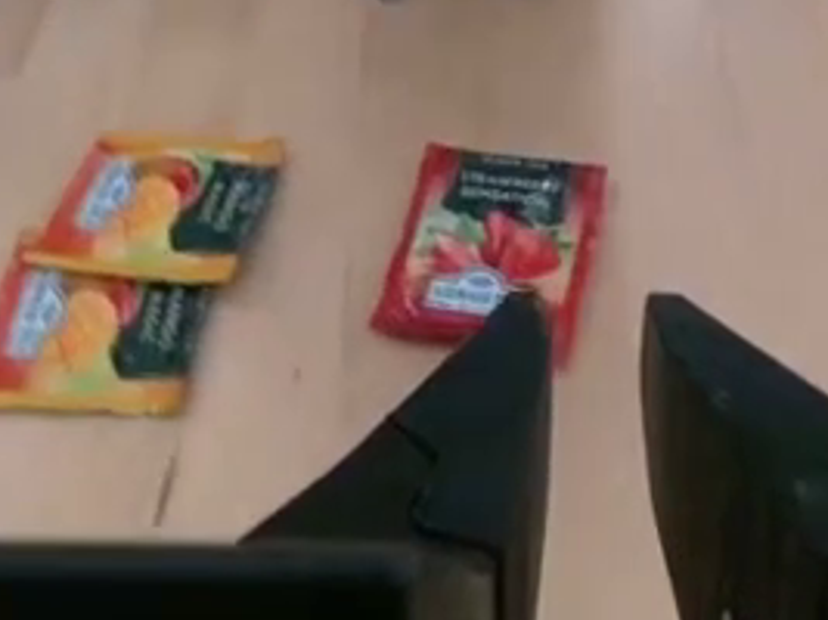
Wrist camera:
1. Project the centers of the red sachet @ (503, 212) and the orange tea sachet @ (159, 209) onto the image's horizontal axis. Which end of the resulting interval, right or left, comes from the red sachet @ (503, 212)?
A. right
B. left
A
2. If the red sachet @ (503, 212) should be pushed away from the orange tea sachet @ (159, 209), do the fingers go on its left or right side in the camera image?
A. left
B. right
A
